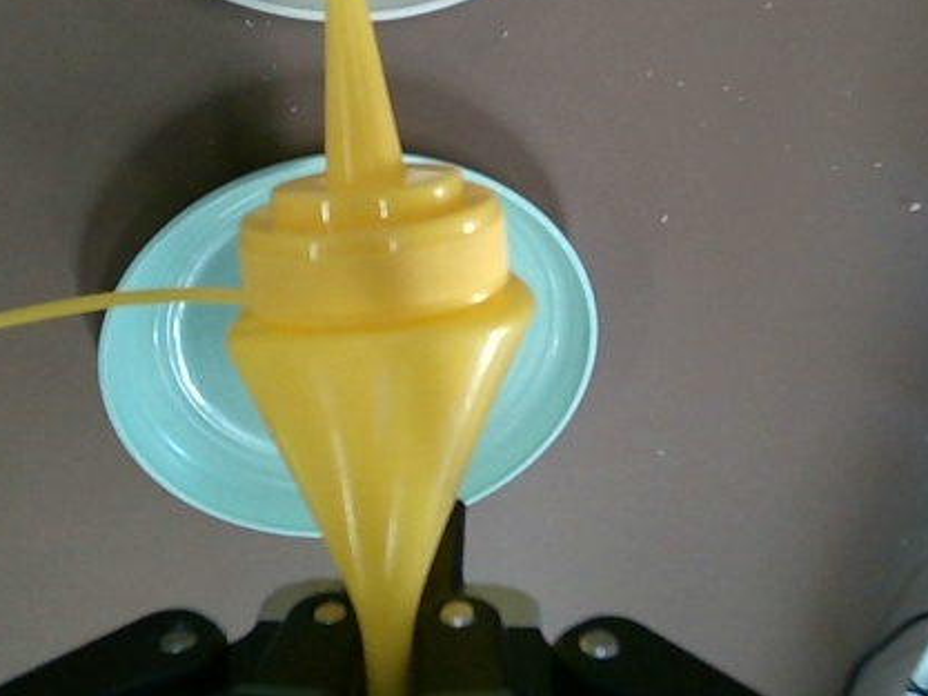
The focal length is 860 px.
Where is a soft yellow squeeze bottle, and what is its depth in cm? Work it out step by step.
Position in the image: (374, 339)
Opposite edges: (230, 334), (487, 406)
Size in the image = √((487 - 230)² + (406 - 334)²) = 267 px
True size ≈ 3.8 cm
Distance = focal length · true size / size in the image = 860 · 3.8 / 267 = 12.2 cm
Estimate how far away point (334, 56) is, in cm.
12.2
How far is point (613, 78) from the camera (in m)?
0.328
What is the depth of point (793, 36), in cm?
33.5
